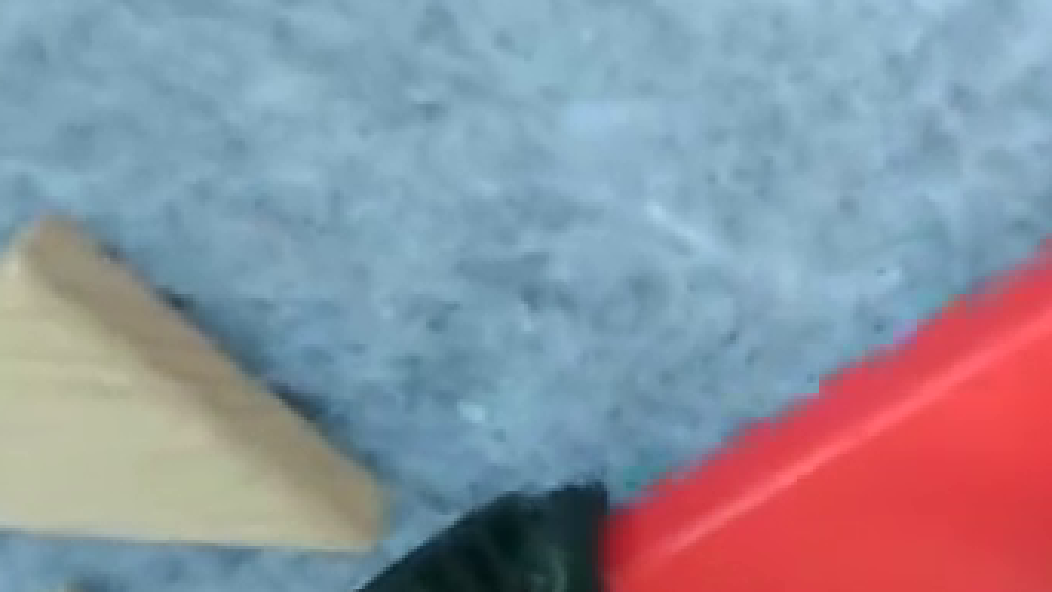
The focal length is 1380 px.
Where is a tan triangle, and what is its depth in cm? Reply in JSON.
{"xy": [53, 400], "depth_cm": 9.6}
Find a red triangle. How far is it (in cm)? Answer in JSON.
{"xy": [906, 581], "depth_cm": 10.9}
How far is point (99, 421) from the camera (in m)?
0.097
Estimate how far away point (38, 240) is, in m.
0.094
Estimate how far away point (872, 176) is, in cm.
10.1
